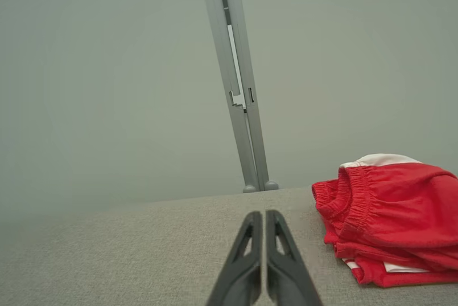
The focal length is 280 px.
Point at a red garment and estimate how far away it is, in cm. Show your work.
Position in the image: (409, 219)
Edge pixels: (451, 174), (454, 281)
Span in the image = √((454 - 451)² + (281 - 174)²) = 107 px
Real span ≈ 10.8 cm
Depth = focal length × real span / span in the image = 280 × 10.8 / 107 = 28.3 cm
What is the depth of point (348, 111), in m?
0.671
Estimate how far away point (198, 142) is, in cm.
72.9
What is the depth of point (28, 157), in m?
0.762
